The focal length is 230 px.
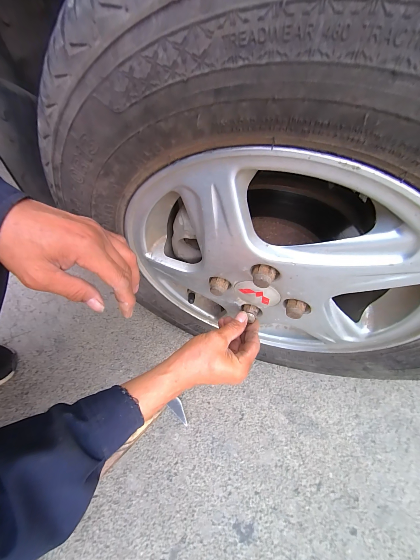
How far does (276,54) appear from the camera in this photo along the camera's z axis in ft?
0.358

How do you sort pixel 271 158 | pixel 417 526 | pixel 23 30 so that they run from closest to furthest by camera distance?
pixel 271 158 < pixel 23 30 < pixel 417 526

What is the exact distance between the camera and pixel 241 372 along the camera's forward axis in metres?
0.279

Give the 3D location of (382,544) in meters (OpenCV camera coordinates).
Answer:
(0.286, 0.444, 0.364)

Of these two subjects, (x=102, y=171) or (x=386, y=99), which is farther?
(x=102, y=171)

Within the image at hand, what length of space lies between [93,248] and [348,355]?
0.366 metres

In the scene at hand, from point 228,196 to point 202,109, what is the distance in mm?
69

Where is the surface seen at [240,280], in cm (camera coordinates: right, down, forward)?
(3.5, 0.4, 28.8)

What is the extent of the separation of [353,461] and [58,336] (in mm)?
645

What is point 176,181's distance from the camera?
205 millimetres

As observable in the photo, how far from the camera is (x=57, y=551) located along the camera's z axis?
322mm

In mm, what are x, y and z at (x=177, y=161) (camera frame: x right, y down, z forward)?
(-26, -86, 184)

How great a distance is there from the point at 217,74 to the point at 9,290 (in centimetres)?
62.9

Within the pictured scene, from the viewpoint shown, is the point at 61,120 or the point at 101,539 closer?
the point at 61,120

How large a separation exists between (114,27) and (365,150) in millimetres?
138

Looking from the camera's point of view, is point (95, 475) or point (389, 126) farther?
point (95, 475)

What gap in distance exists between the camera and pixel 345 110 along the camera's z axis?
118mm

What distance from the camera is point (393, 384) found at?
0.492 meters

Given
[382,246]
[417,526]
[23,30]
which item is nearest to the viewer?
[382,246]

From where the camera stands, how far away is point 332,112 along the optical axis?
0.121 metres

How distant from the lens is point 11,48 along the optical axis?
0.296 metres

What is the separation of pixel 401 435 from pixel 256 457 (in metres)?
0.288

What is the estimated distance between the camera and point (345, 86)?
0.110 meters
